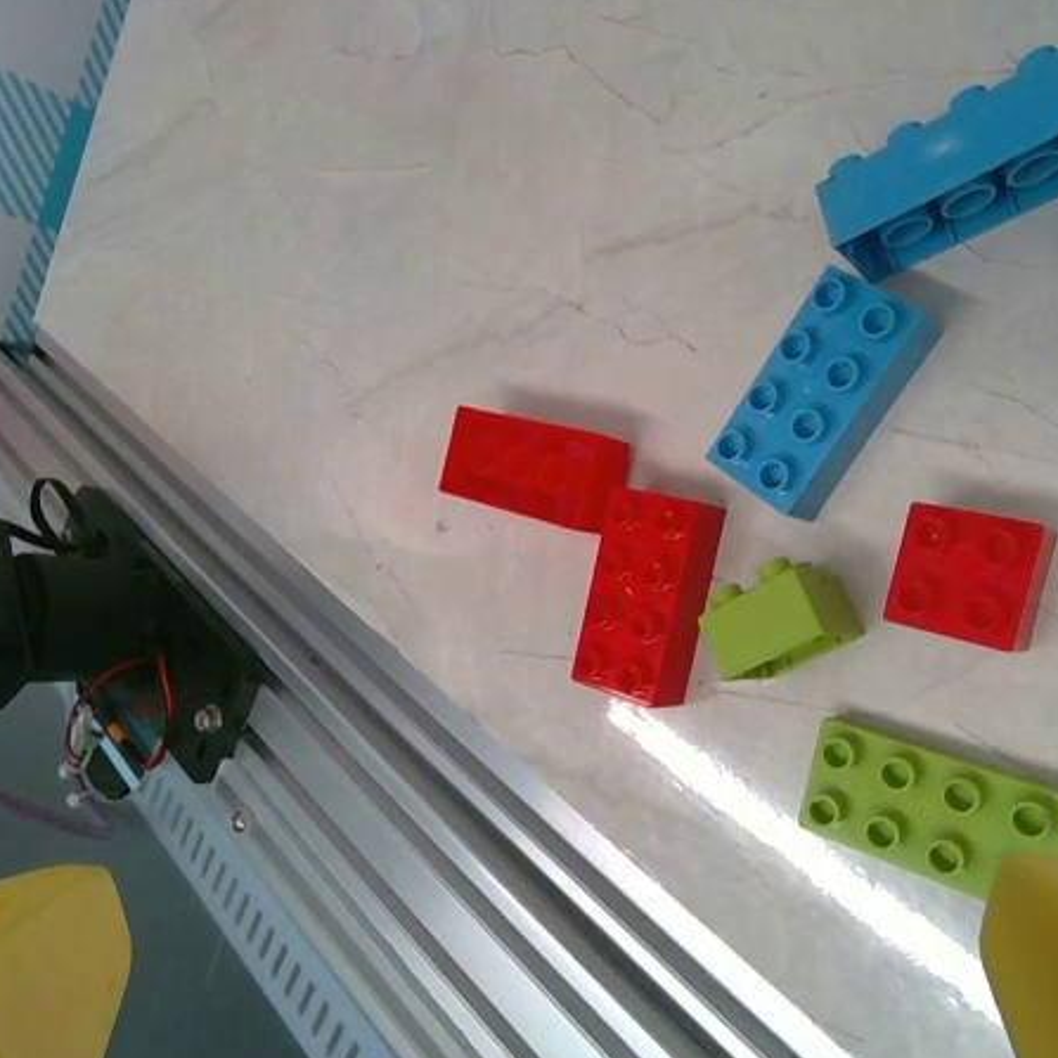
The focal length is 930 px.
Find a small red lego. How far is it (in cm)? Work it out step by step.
Location: (969, 569)
Edges: (954, 638), (985, 514)
Apparent span = sqrt((985 - 954)**2 + (638 - 514)**2) = 128 px
Physical span ~ 3.1 cm
Distance = focal length * physical span / apparent span = 930 * 3.1 / 128 = 22.5 cm
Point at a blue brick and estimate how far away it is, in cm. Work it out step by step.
Location: (855, 344)
Edges: (755, 492), (888, 293)
Apparent span = sqrt((888 - 755)**2 + (492 - 293)**2) = 239 px
Physical span ~ 6.2 cm
Distance = focal length * physical span / apparent span = 930 * 6.2 / 239 = 24.1 cm
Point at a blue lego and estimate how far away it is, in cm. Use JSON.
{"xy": [1016, 143], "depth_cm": 21.5}
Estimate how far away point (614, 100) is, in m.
0.328
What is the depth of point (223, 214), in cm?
47.8
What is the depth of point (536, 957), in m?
0.323
